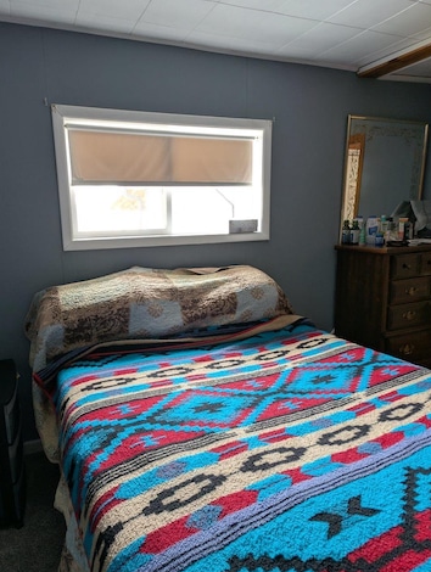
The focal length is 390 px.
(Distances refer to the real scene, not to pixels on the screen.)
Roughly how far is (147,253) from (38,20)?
1.48 metres

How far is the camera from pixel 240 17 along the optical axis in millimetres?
2256

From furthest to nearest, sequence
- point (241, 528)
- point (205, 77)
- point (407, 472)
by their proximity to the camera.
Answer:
point (205, 77) → point (407, 472) → point (241, 528)

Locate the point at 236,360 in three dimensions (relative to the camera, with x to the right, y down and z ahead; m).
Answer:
(0.09, 0.39, 2.02)

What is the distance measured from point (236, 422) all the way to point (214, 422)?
8cm

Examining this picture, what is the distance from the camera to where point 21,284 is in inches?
89.4

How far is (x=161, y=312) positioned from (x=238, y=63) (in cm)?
185

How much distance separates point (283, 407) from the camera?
1.52 m

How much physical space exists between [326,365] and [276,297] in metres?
0.71

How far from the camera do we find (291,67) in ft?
9.73

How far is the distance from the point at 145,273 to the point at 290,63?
1908 mm

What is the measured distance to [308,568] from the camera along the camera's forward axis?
82cm

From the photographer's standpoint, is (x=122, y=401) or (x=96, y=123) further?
(x=96, y=123)

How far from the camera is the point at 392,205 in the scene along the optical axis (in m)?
3.52

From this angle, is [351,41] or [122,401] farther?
[351,41]

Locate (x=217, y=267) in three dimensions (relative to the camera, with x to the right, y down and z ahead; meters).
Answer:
(-0.01, -0.13, 2.87)

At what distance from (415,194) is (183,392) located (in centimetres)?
299

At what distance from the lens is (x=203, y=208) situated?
9.49 ft

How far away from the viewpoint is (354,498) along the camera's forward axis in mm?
1037

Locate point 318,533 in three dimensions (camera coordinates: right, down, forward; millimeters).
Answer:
(229, 575, 912)

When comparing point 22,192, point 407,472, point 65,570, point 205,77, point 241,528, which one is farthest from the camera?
point 205,77

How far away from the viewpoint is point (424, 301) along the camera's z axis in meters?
3.17

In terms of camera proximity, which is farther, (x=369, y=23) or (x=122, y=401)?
(x=369, y=23)
